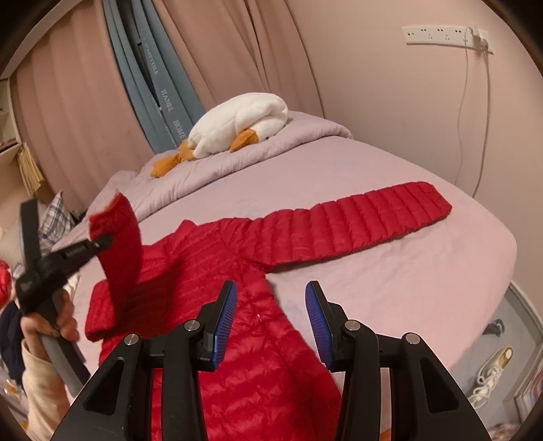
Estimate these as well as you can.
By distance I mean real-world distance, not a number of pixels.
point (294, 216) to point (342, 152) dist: 378 millimetres
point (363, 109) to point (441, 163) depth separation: 337 millimetres
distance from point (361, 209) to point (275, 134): 611 millimetres
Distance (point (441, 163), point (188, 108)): 1505 millimetres
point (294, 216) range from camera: 411 millimetres
